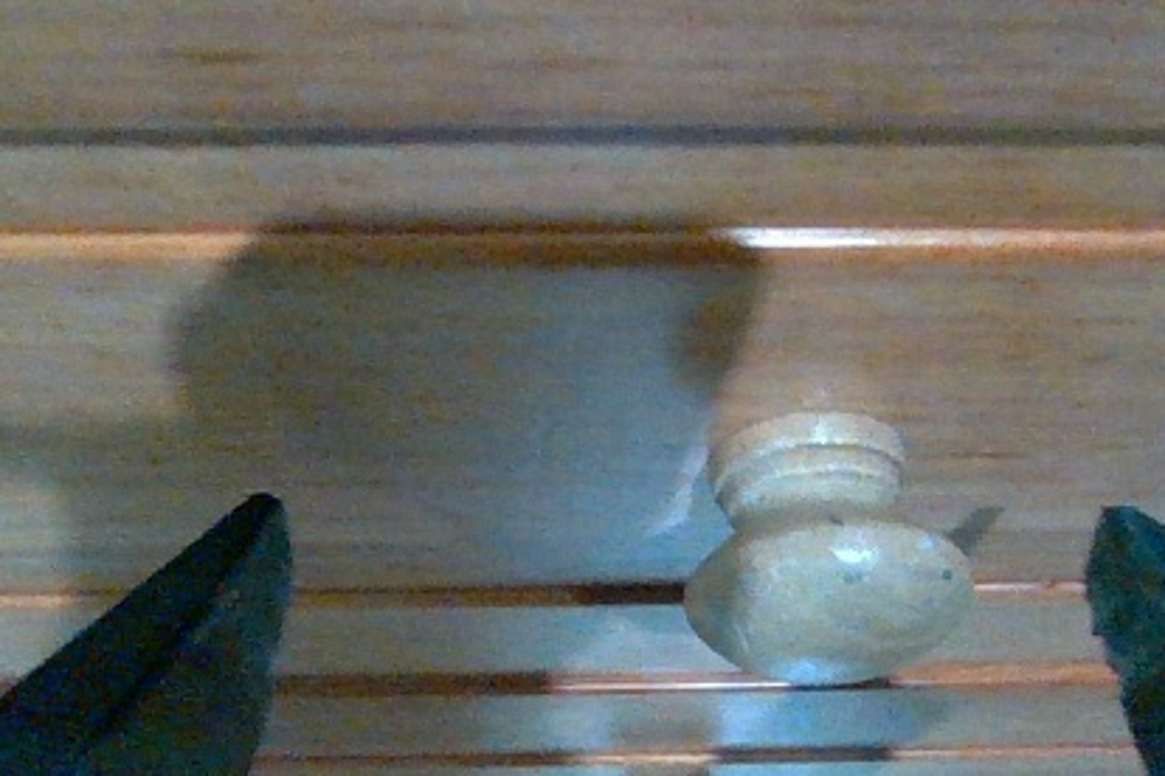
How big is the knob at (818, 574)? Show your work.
Actual size ≈ 2.5 cm
Edge pixels: (740, 430), (875, 677)
Apparent size = sqrt((875 - 740)^2 + (677 - 430)^2) = 281 px
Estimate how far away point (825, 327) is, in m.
0.085
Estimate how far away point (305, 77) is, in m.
0.065
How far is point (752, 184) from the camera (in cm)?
7.3
